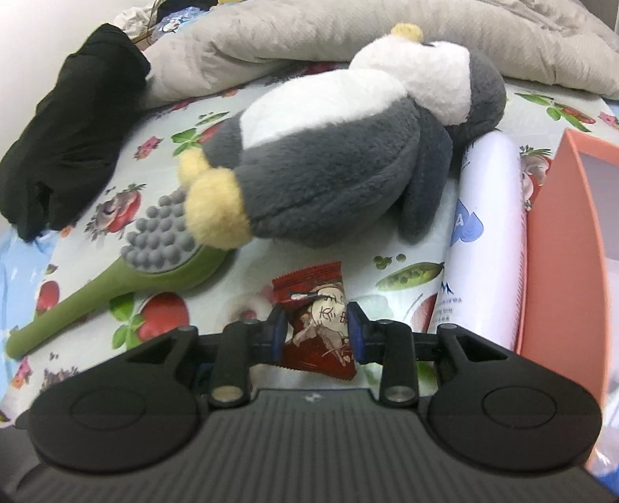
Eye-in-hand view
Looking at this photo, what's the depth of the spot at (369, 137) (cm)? Roughly 16.1 cm.
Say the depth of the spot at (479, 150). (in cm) 20.5 cm or so.
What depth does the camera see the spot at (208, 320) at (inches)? The spot at (208, 320) sits about 9.3 in away.
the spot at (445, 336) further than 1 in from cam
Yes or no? yes
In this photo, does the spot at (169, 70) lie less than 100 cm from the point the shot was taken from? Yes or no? yes
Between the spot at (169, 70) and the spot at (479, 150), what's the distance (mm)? Approximately 523 mm.
